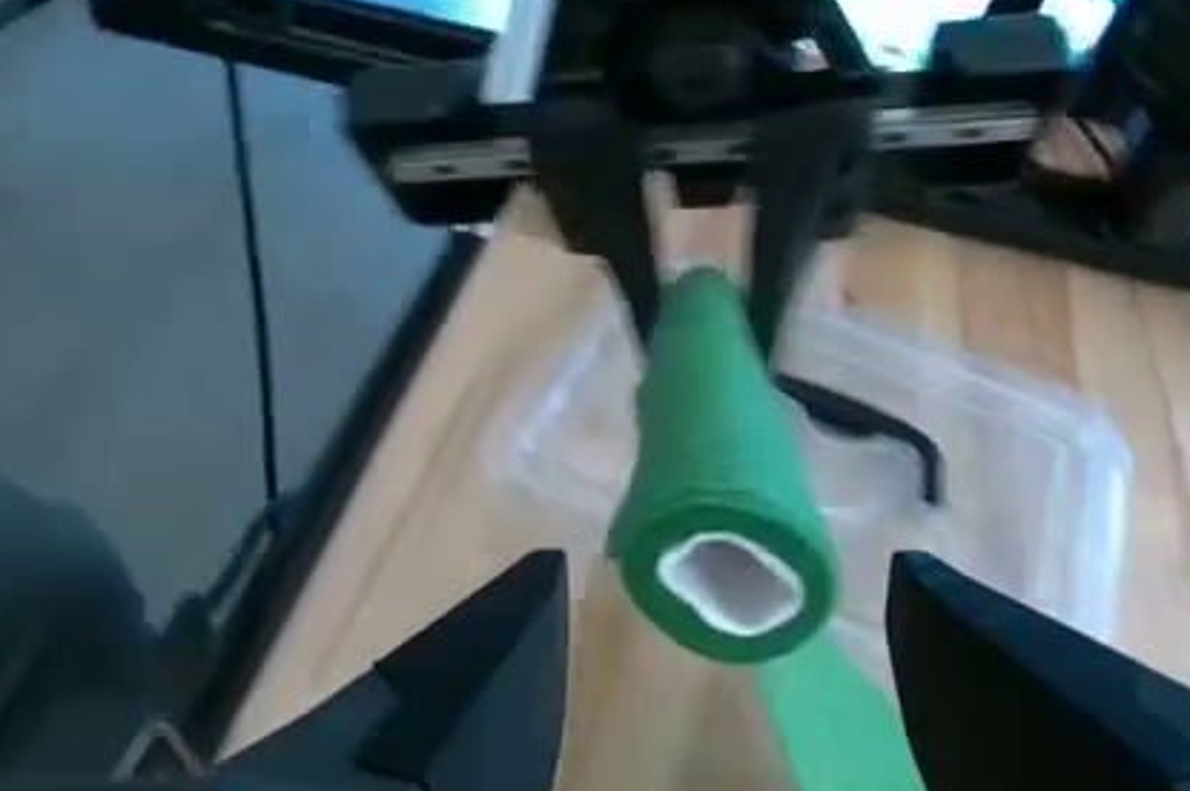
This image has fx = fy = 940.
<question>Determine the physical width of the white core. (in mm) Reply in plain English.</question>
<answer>19 mm wide.</answer>
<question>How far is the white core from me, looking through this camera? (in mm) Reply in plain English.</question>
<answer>It's about 141 mm away.</answer>
